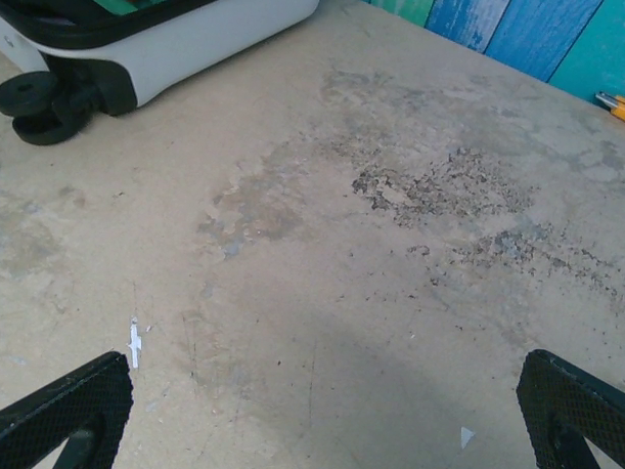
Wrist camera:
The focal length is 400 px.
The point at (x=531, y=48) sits 52.7 centimeters from the camera.
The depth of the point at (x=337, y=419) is 27.3 centimeters.
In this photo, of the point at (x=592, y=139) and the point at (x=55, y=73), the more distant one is the point at (x=592, y=139).
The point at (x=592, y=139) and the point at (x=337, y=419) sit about 44.6 centimeters from each other.
